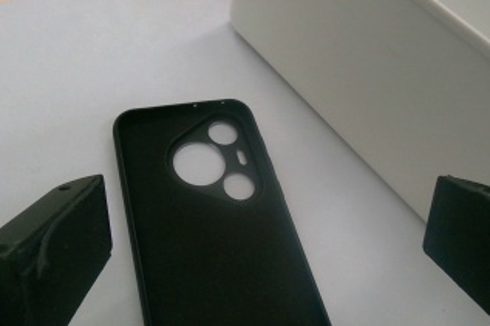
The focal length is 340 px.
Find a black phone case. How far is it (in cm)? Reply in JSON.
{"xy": [235, 315], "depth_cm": 14.8}
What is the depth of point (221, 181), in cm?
18.1
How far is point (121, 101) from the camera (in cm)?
19.6
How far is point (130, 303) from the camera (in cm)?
14.4
